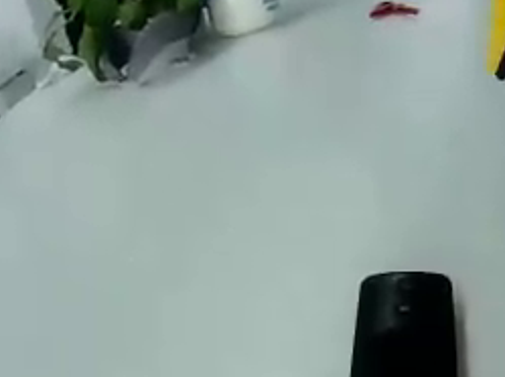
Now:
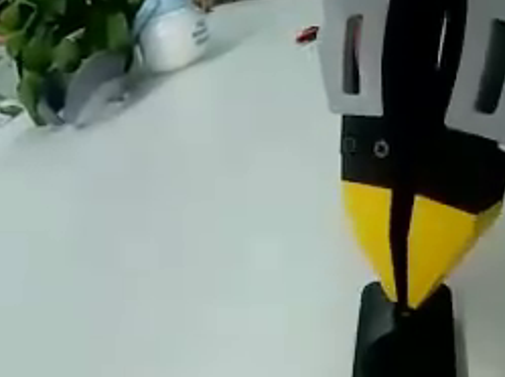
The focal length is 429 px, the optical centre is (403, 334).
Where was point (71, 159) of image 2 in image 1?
[134, 115]
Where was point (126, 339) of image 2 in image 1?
[188, 299]
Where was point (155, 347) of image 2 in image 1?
[218, 310]
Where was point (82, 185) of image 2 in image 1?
[145, 141]
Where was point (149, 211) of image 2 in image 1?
[216, 173]
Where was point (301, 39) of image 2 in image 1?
[374, 14]
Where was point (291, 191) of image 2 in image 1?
[364, 166]
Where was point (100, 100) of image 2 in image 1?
[165, 59]
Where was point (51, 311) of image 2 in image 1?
[109, 264]
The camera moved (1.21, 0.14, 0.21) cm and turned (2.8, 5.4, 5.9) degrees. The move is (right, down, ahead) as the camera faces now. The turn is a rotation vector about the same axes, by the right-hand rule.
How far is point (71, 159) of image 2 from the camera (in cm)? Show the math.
Same point in image 1: (134, 115)
Lens distortion: too large to triangulate
Depth ≈ 32.6 cm
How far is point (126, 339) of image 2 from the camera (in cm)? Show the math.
Same point in image 1: (188, 299)
Lens distortion: too large to triangulate
Depth ≈ 18.1 cm
